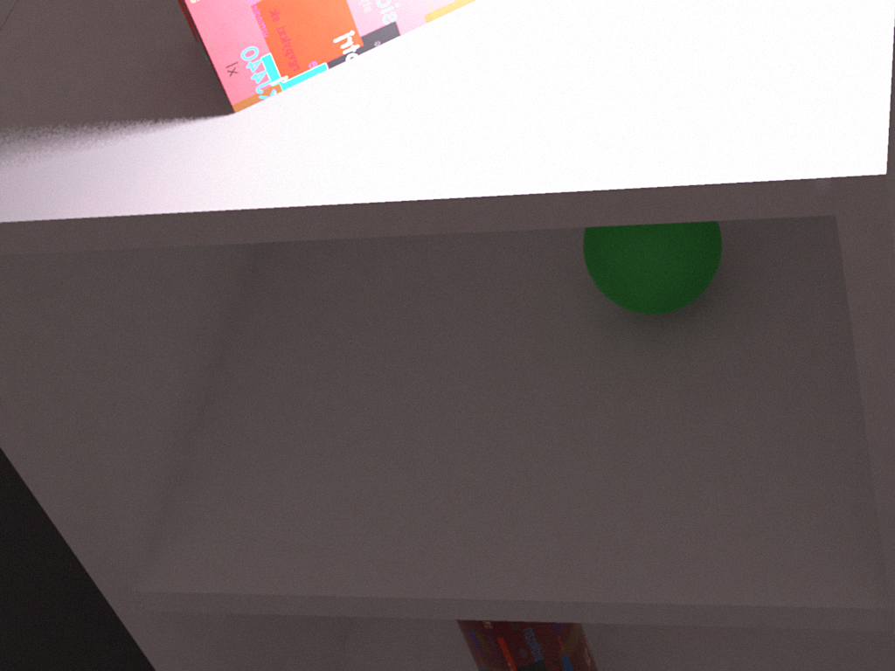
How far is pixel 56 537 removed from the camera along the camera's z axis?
1.32 m

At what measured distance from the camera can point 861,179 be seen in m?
0.46

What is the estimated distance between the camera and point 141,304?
713 millimetres

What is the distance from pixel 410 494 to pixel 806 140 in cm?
27.5

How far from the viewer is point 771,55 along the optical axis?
1.649ft

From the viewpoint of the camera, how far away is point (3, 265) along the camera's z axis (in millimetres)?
619

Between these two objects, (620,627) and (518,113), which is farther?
(620,627)

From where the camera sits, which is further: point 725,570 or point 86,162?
point 725,570

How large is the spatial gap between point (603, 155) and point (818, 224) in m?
0.27

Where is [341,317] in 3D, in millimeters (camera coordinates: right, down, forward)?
(-47, -8, 777)

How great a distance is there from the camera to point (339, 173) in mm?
517

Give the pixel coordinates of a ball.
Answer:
(653, 263)

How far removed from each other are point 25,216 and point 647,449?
264mm

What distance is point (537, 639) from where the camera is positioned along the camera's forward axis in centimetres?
78.1

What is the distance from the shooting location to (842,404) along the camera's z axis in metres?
0.67

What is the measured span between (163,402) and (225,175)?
0.717 ft

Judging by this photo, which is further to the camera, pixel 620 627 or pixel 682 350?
pixel 620 627

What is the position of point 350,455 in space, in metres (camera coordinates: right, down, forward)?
(-0.040, 0.050, 0.720)
